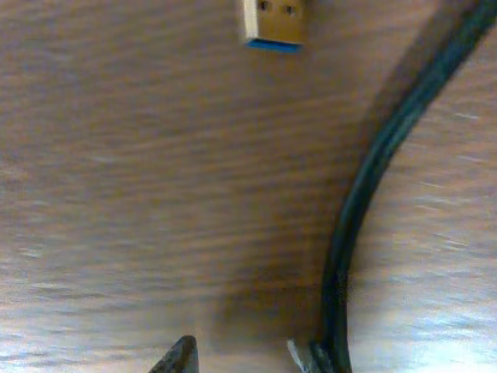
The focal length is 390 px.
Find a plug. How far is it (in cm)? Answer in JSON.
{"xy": [273, 17], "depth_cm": 8.4}
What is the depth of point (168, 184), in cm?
9.7
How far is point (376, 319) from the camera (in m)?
0.094
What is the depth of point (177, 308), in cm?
10.2
